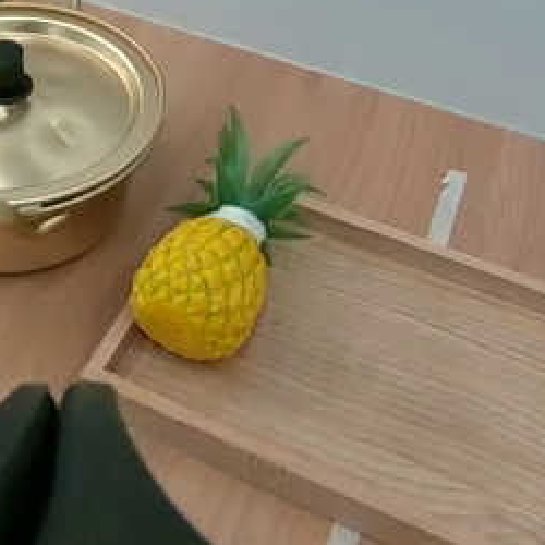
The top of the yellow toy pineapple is 66 mm above the tabletop.
